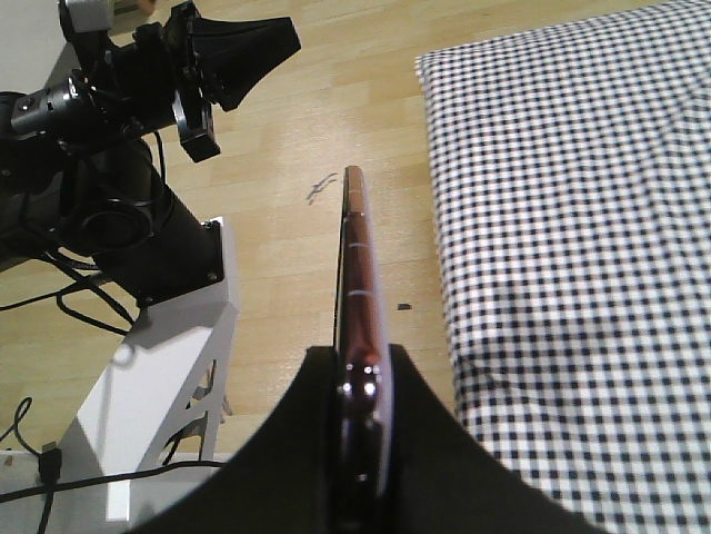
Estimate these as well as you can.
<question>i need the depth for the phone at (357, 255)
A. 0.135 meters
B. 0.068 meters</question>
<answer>A.</answer>
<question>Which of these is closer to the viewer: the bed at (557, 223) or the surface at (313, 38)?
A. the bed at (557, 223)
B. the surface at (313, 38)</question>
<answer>A.</answer>
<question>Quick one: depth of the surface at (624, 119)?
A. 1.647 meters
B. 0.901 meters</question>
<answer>B.</answer>
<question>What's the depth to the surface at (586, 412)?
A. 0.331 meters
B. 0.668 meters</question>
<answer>B.</answer>
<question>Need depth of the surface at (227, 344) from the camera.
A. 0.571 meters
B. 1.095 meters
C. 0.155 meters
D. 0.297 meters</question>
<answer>A.</answer>
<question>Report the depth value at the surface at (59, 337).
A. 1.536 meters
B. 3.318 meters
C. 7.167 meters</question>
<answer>A.</answer>
